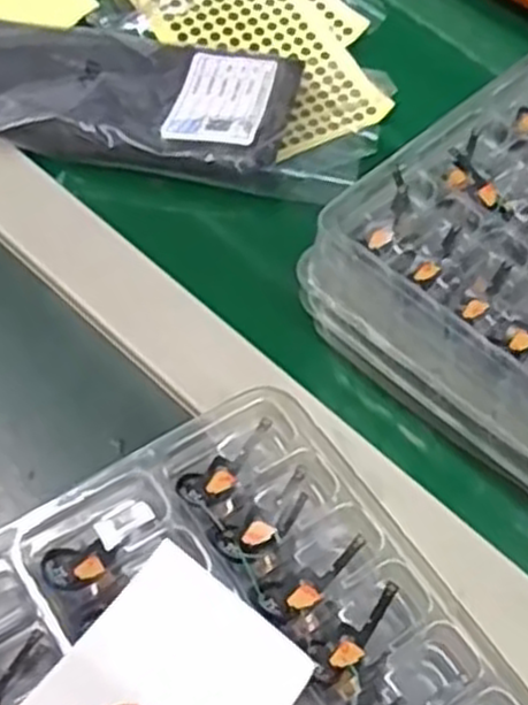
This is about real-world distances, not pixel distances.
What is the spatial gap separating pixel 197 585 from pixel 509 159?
0.754 feet

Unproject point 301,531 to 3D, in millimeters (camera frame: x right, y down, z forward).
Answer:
(13, 60, 288)

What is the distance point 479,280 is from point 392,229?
0.139 ft

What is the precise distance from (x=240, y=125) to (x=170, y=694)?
0.297m

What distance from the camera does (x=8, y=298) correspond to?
40.3cm

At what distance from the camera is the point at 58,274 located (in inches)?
16.47

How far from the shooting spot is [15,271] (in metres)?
0.412

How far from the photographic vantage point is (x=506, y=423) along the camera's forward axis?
31.6cm

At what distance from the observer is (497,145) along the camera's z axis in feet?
1.231

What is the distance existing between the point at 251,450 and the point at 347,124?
0.240 meters

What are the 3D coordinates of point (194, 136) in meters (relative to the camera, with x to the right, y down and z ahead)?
(-0.032, -0.106, 0.447)

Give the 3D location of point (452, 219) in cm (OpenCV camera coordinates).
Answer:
(7.8, -5.4, 35.5)

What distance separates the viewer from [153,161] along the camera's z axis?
449mm

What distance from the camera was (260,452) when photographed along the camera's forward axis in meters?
0.305

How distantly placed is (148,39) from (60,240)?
0.137 metres

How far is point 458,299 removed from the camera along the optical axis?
33.6 centimetres

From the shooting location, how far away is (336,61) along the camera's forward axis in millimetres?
504
